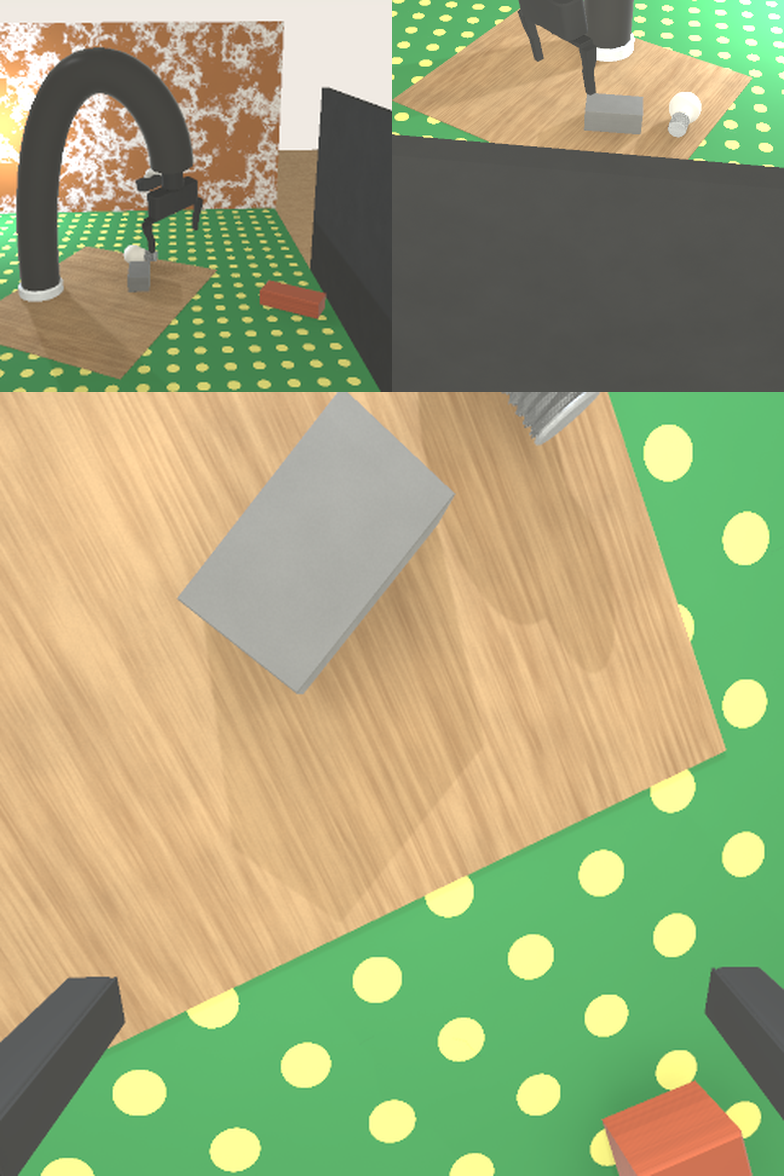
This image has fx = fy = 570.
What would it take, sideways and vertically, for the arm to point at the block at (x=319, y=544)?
Left by 29 mm / up by 86 mm.
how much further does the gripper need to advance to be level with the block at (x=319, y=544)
101 mm.
